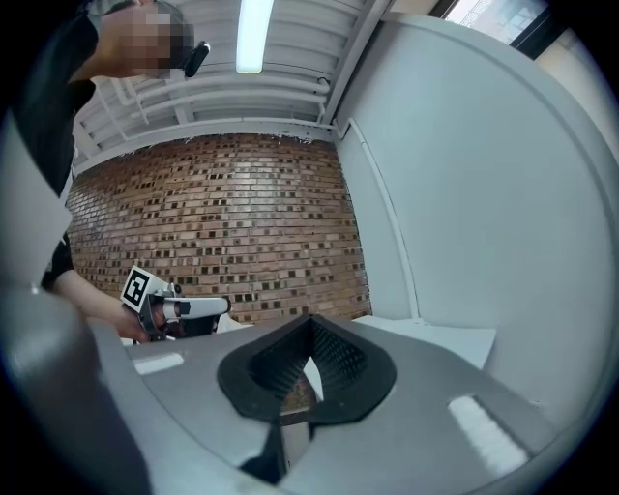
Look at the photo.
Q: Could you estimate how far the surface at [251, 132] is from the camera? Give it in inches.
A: Approximately 46.8 inches.
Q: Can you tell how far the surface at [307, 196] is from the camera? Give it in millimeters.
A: 1135 millimeters, roughly.
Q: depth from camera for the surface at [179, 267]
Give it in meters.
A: I'd say 0.746 meters.
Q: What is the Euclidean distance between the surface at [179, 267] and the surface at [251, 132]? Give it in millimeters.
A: Approximately 1353 millimeters.
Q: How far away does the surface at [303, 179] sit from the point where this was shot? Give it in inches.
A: Around 46.3 inches.
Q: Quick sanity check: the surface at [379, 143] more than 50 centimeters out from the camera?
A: yes
